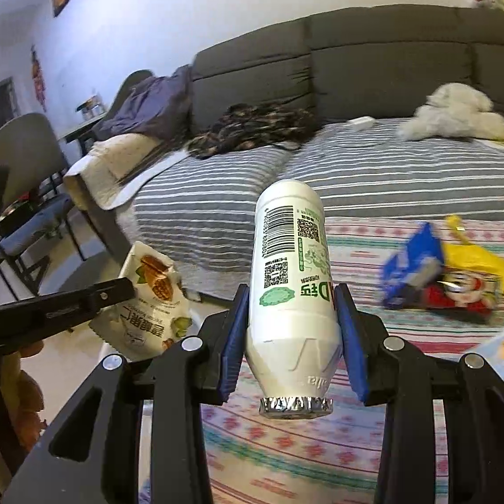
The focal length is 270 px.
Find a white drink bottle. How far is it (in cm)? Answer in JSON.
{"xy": [290, 269], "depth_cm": 10.5}
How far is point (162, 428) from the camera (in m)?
0.04
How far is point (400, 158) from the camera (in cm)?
47.9
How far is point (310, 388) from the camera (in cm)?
7.8
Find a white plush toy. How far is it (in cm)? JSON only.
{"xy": [454, 114], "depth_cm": 49.1}
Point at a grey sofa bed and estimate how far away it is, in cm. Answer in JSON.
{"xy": [388, 61], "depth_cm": 73.3}
